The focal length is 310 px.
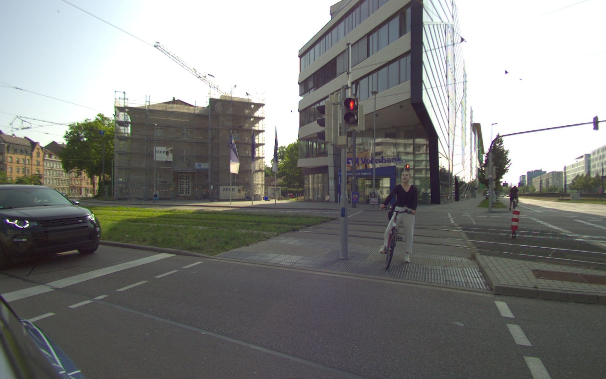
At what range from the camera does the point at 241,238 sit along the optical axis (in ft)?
30.1

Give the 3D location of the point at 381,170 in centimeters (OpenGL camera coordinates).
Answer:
(872, 182, -3308)

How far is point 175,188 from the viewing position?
152ft

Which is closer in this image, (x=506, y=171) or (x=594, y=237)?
(x=594, y=237)

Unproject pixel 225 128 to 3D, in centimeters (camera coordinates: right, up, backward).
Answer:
(-1106, 891, -4791)

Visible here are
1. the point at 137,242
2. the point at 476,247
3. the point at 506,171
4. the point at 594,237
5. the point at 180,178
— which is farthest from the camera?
the point at 180,178

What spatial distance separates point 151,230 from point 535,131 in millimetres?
23558

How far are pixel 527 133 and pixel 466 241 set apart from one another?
17012 mm

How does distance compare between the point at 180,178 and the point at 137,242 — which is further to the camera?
the point at 180,178

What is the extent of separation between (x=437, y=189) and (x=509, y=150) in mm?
7315

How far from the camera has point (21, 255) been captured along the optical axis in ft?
19.5

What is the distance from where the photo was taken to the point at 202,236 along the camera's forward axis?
9.05 metres

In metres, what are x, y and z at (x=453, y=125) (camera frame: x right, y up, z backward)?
(20.49, 8.04, -41.72)

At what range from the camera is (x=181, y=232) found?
10772 mm

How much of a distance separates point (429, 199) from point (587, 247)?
26.6 meters

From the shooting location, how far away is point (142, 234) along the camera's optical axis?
31.8ft

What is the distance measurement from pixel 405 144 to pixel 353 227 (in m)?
25.6

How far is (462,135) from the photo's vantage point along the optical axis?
5374cm

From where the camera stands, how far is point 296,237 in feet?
32.0

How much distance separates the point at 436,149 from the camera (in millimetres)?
29902

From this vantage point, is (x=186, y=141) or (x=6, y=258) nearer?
(x=6, y=258)

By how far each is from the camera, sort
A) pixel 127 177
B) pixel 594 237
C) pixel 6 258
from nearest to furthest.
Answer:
pixel 6 258, pixel 594 237, pixel 127 177

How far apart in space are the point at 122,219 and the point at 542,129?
26.0 m
